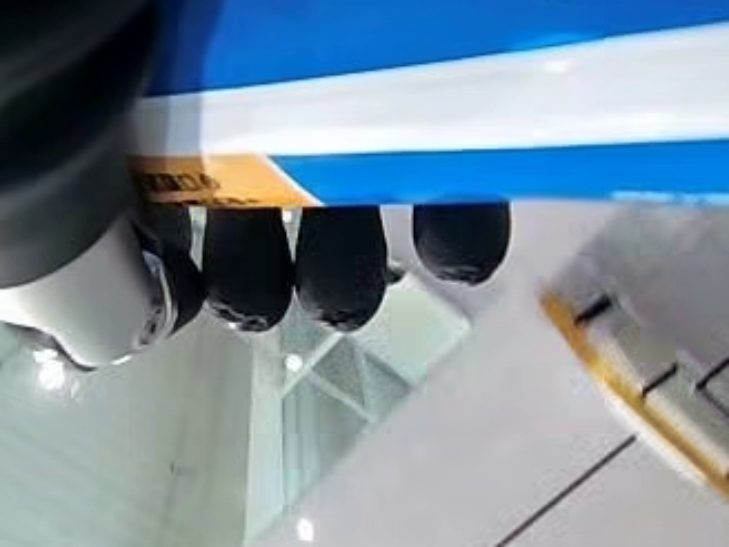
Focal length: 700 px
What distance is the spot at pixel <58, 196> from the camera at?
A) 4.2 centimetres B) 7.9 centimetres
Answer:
B)
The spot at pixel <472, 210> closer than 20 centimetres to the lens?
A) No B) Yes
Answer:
B)
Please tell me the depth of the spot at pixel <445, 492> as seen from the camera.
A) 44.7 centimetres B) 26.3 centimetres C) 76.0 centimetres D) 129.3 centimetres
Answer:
C)
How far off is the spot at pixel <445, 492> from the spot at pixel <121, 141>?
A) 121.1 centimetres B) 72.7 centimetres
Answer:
B)
